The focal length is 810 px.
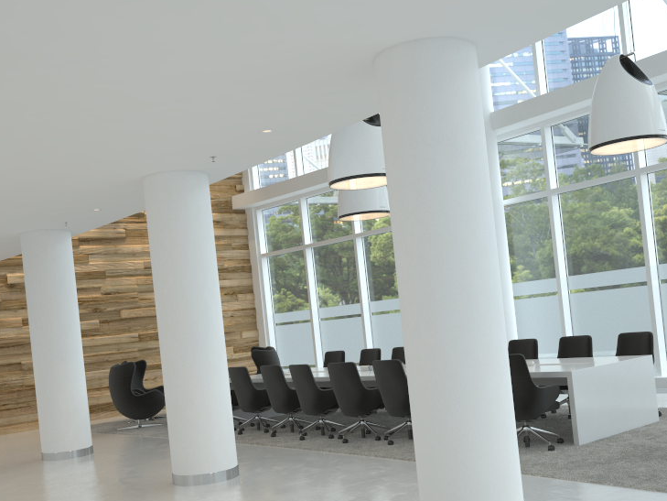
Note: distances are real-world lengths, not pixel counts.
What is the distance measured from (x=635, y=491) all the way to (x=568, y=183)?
7.77 m

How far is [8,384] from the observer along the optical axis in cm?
1545

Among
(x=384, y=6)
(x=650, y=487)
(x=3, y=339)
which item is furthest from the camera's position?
(x=3, y=339)

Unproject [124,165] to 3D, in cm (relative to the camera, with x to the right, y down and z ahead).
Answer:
(-193, -78, 768)

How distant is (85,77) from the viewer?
202 inches

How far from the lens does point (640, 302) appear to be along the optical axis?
1181 cm

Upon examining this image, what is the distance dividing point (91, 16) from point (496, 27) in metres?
2.32

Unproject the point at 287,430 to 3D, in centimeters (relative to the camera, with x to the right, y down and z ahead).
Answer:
(-65, 252, 1129)

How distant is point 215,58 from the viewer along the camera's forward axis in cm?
501

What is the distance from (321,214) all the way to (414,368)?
12.6m

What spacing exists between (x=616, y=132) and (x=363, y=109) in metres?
3.72

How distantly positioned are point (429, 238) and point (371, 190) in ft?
25.8

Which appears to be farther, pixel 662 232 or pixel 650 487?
pixel 662 232

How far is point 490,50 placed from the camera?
5.38 meters

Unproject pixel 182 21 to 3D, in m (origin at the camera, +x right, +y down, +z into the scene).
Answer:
(-0.79, -1.20, 4.40)

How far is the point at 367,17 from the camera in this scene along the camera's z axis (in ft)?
15.1

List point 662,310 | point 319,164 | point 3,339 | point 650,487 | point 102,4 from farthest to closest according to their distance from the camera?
point 319,164 → point 3,339 → point 662,310 → point 650,487 → point 102,4

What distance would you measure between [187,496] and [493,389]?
3.67 m

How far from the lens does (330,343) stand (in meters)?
17.4

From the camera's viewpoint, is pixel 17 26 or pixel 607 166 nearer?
pixel 17 26

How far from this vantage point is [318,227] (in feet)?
57.7

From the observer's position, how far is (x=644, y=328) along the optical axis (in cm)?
1176

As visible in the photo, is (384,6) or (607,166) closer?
(384,6)
